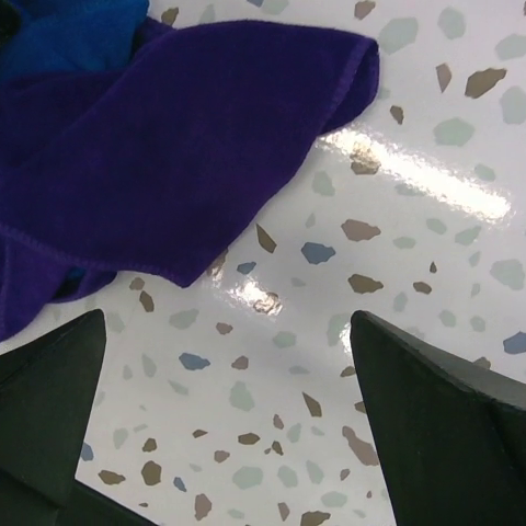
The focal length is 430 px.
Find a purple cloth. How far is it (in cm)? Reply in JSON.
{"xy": [138, 169], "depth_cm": 23.0}
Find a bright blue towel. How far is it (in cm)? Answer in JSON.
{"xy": [67, 35], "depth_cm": 21.7}
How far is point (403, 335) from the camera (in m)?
0.116
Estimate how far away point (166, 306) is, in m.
0.270
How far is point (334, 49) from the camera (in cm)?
20.9
